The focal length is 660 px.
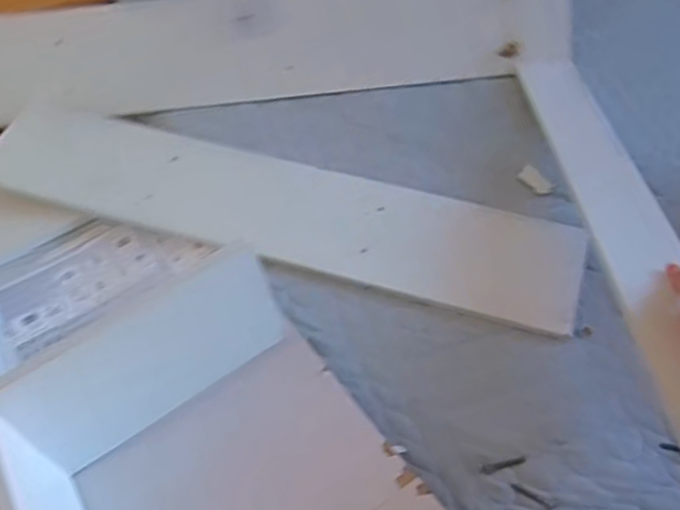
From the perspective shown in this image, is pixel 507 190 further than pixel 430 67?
No

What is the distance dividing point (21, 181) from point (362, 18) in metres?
0.495

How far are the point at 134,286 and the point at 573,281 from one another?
1.611ft

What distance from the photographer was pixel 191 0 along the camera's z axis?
85.9 cm

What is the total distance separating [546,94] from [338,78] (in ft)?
0.924

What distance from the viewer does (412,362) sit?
67.6cm

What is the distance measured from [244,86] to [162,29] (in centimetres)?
12.8

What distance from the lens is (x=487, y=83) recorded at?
2.910 ft

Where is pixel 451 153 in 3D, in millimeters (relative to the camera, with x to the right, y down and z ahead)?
(145, -133, 849)

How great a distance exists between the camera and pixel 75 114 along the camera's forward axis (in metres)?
0.903

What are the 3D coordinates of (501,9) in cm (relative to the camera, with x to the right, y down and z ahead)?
(21.7, -33.0, 87.4)

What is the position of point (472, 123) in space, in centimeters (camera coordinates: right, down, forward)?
(17.5, -17.4, 86.1)

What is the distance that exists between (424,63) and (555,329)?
1.385 feet

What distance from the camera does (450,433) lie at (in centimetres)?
63.6

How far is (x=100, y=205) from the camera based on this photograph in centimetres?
82.8

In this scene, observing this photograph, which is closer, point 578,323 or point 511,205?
point 578,323

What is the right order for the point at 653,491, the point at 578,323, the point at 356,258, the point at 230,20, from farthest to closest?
1. the point at 230,20
2. the point at 356,258
3. the point at 578,323
4. the point at 653,491

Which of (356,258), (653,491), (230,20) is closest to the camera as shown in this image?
(653,491)

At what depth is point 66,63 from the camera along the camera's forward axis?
904mm

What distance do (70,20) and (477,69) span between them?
0.550 metres

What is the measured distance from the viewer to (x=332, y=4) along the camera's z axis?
0.885 metres

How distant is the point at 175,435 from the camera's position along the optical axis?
2.078ft

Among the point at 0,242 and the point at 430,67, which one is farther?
the point at 430,67
